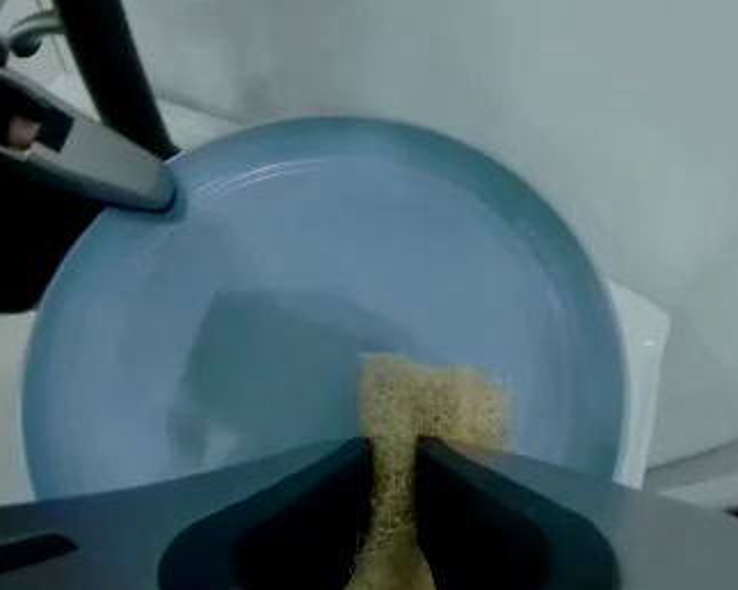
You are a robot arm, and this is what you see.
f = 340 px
The sponge at (430, 405) — depth?
A: 18.4 centimetres
B: 45.1 centimetres
C: 11.7 centimetres
D: 28.8 centimetres
C
What's the camera's distance to the spot at pixel (179, 142)?
A: 44.8 centimetres
B: 23.7 centimetres
B
How far away from the viewer does the spot at pixel (611, 495) sit?
A: 9.9 centimetres
B: 6.3 centimetres
B
